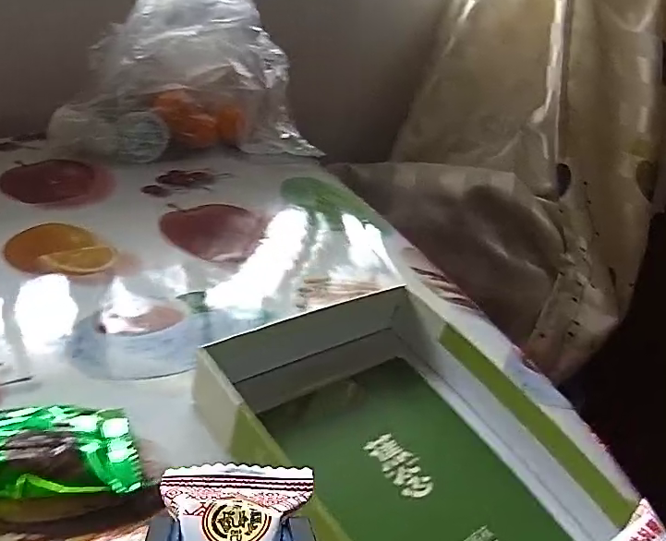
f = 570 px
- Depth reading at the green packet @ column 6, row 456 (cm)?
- 19.9 cm
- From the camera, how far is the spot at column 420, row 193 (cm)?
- 69.1 cm
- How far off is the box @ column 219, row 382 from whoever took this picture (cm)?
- 24.2 cm
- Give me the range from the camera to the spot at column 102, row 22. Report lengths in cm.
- 50.8 cm
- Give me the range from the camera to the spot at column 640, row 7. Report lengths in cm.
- 56.8 cm
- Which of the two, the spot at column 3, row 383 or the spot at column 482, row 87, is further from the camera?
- the spot at column 482, row 87
